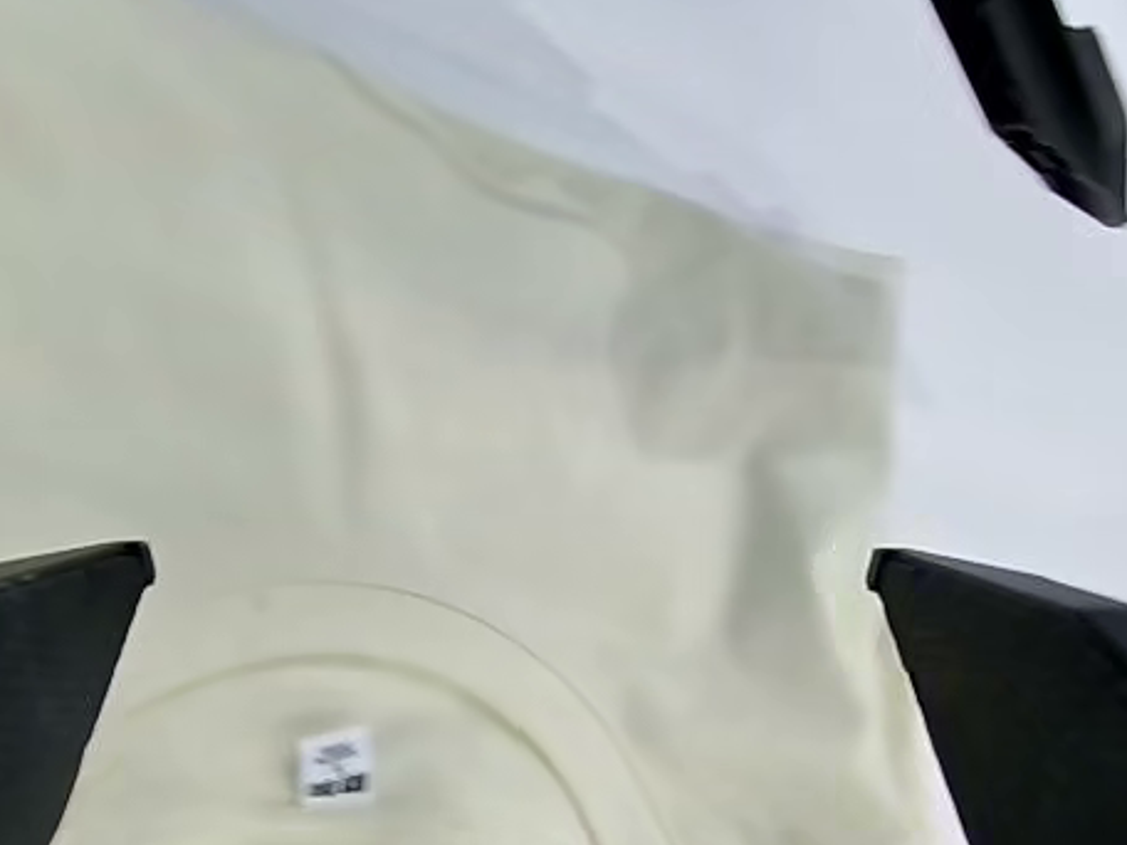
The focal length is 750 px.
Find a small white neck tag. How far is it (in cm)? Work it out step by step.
Position in the image: (334, 759)
Edges: (331, 732), (338, 806)
Apparent span = √((338 - 331)² + (806 - 732)²) = 74 px
Physical span ≈ 1.6 cm
Distance = focal length · physical span / apparent span = 750 · 1.6 / 74 = 16.2 cm
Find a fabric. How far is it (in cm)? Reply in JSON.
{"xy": [495, 450], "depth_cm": 20.4}
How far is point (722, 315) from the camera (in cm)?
24.7
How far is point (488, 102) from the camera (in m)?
0.23
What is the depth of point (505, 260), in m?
0.22
